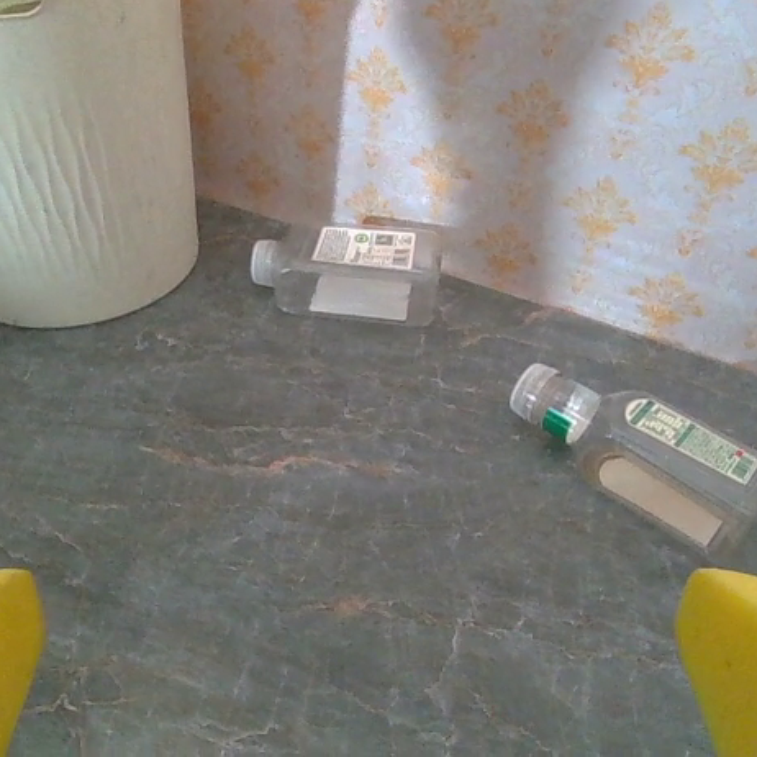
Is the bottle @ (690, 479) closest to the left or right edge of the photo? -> Right.
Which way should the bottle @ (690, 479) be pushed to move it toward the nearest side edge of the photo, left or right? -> Right.
